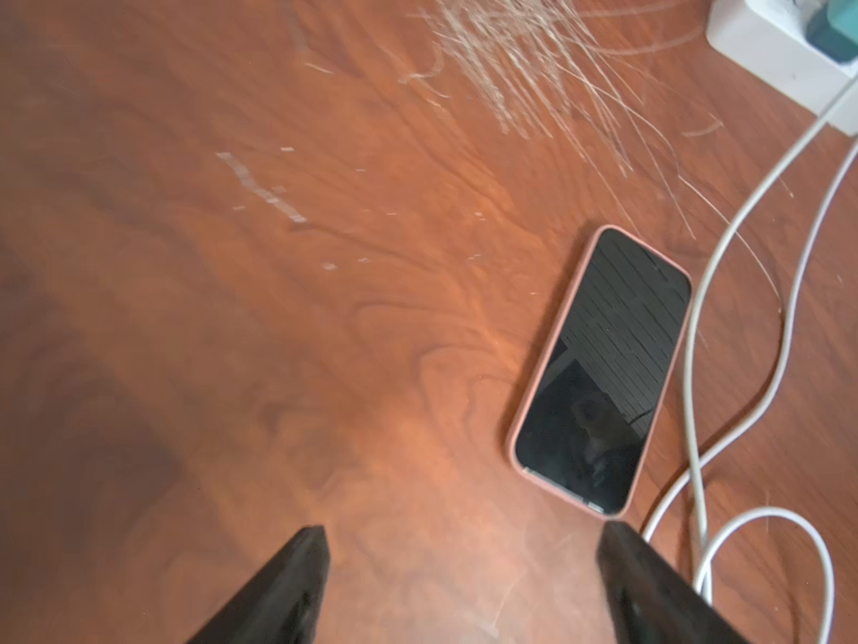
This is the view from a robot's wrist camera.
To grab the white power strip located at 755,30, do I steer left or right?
right
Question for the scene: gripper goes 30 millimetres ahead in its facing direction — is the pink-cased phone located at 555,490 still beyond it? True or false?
true
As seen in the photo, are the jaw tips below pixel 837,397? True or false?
true
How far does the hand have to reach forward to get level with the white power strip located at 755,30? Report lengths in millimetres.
277 millimetres
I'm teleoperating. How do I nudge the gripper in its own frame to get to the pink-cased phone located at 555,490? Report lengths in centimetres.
4.7 centimetres right; 7.1 centimetres down; 7.4 centimetres forward
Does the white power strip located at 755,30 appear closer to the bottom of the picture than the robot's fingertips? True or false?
false
